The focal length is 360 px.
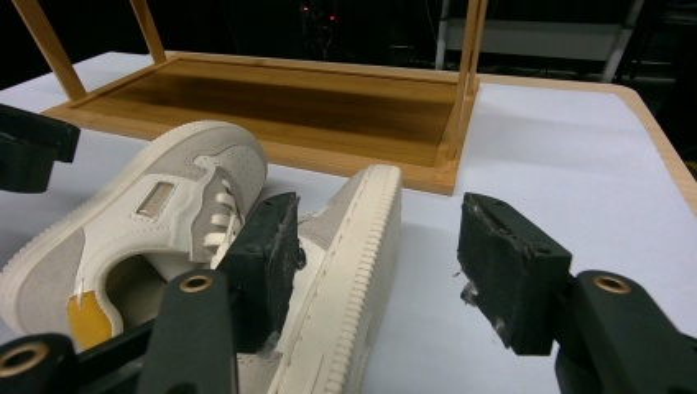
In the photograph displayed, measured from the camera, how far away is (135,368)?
63 millimetres

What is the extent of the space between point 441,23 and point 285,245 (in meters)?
1.81

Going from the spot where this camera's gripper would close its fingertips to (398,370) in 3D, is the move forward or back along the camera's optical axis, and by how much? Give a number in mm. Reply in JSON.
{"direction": "forward", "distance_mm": 61}

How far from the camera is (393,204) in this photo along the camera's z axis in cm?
16.8

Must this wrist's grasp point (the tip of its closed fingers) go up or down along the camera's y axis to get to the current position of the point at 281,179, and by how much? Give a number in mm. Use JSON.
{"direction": "up", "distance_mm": 24}

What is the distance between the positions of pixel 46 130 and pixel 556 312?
0.26m

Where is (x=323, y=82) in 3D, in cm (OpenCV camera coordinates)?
(-3.0, -14.3, 44.3)

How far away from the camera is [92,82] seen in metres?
0.50

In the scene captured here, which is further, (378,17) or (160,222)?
(378,17)

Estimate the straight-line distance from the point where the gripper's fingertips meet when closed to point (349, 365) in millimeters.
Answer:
49

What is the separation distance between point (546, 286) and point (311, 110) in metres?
0.34

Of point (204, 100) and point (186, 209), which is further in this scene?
point (204, 100)

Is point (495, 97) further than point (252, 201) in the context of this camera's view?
Yes

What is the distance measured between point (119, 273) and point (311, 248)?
12.0cm

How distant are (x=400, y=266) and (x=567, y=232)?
117 millimetres

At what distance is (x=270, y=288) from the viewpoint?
0.243 ft

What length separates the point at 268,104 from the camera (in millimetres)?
403

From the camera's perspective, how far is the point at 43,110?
1.419 feet

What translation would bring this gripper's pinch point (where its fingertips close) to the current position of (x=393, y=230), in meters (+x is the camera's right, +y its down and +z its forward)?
(0.014, 0.008, 0.064)

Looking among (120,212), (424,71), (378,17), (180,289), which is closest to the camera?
(180,289)

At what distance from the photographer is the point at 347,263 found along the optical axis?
13.9cm

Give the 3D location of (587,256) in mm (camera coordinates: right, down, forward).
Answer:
(149, 37, 220)

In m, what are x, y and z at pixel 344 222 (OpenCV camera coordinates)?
(-0.001, 0.010, 0.152)

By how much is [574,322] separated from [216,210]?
0.575 ft

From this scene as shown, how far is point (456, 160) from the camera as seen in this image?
292 millimetres

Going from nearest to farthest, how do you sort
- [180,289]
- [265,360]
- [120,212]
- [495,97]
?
[180,289] → [265,360] → [120,212] → [495,97]

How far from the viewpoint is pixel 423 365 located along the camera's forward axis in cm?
17.4
